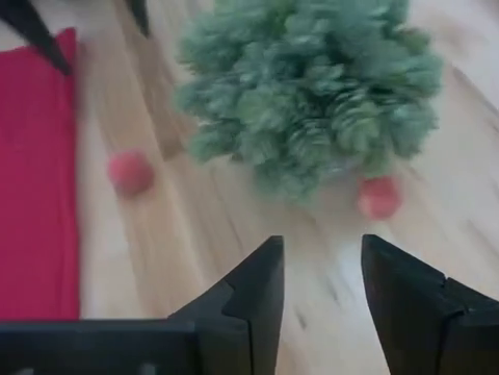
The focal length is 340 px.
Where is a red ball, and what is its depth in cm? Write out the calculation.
Pixel: (129, 167)
Opposite edges: (120, 152), (140, 192)
Size in the image = √((140 − 120)² + (192 − 152)²) = 45 px
Actual size ≈ 3.3 cm
Distance = focal length × actual size / size in the image = 340 × 3.3 / 45 = 24.9 cm
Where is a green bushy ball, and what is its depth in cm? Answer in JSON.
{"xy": [312, 90], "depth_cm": 15.1}
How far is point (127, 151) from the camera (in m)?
0.260
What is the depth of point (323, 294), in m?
0.224
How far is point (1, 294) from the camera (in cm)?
23.9
